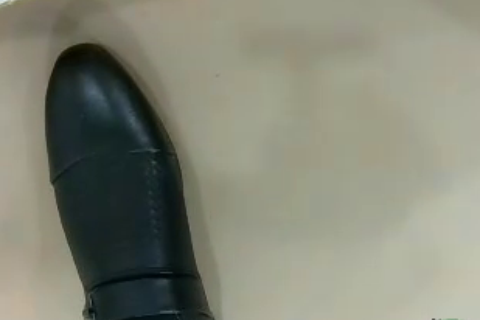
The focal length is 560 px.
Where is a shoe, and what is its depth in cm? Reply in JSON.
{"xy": [112, 153], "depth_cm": 32.7}
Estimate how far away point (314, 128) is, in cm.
37.3
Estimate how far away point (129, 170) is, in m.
0.327
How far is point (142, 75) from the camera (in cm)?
35.7
